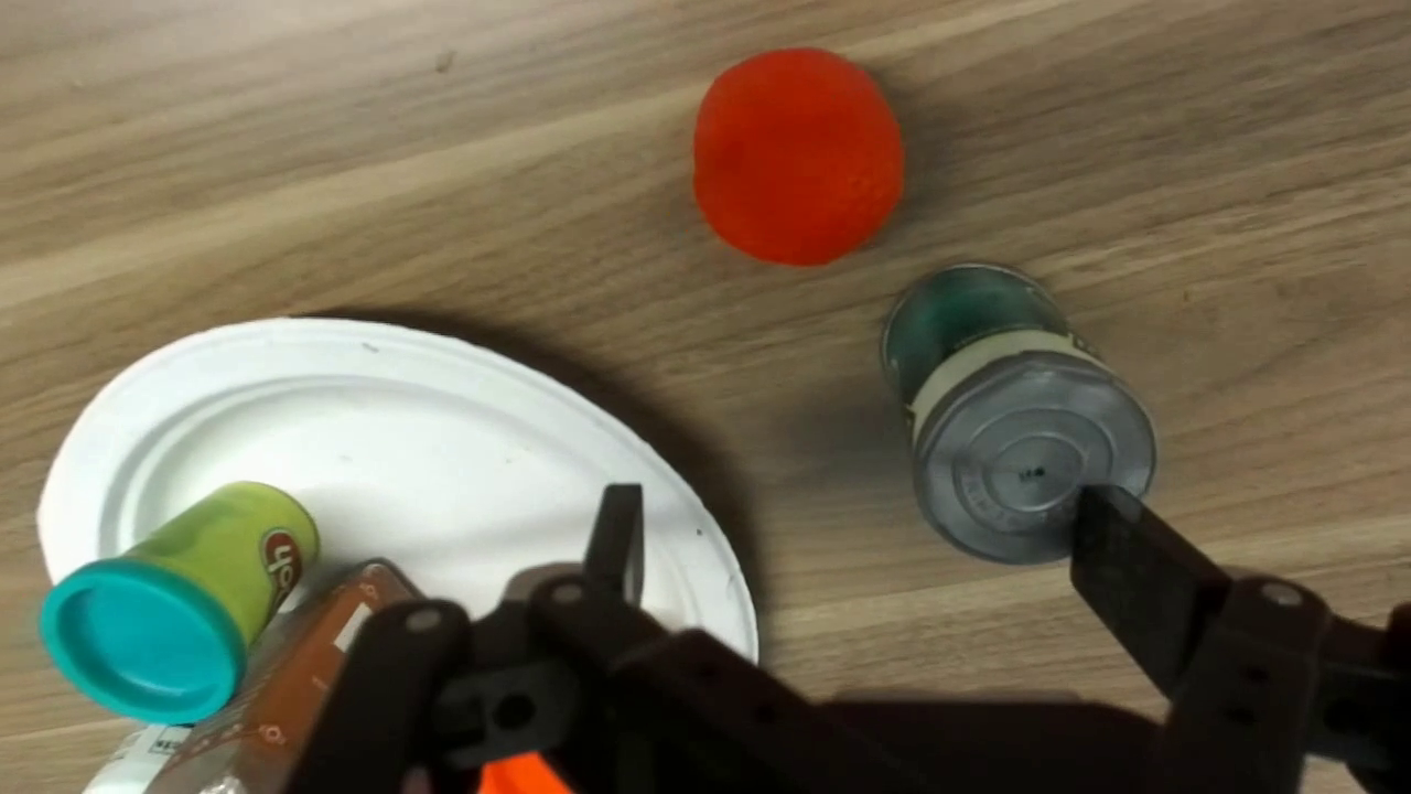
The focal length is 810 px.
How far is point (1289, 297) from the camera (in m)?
0.20
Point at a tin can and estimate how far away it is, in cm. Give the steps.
Location: (1031, 422)
Edges: (915, 481), (1086, 343)
Size in pixels = √((1086 − 915)² + (481 − 343)²) = 220 px
Physical size ≈ 4.1 cm
Distance from the camera = focal length × physical size / size in pixels = 810 × 4.1 / 220 = 15.1 cm
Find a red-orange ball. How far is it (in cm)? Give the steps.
Location: (800, 163)
Edges: (799, 49), (799, 265)
Size in pixels = 265 − 49 = 216 px
Physical size ≈ 4.3 cm
Distance from the camera = focal length × physical size / size in pixels = 810 × 4.3 / 216 = 16.1 cm
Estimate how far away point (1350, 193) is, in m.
0.19
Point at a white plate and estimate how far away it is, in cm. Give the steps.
Location: (448, 459)
Edges: (69, 436), (702, 507)
Size in pixels = √((702 − 69)² + (507 − 436)²) = 637 px
Physical size ≈ 17.7 cm
Distance from the camera = focal length × physical size / size in pixels = 810 × 17.7 / 637 = 22.5 cm
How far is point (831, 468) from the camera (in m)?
0.23
